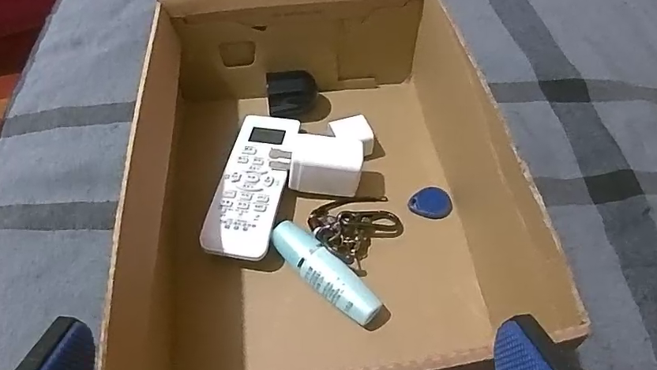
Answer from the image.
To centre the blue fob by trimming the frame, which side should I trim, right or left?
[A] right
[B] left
B
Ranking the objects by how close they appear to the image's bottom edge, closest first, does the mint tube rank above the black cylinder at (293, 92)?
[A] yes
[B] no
A
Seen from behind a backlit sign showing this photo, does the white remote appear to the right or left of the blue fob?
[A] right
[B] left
A
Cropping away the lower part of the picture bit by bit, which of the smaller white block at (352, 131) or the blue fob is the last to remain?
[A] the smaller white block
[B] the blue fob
A
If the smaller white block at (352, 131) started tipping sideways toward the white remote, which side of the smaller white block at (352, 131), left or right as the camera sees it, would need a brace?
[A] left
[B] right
A
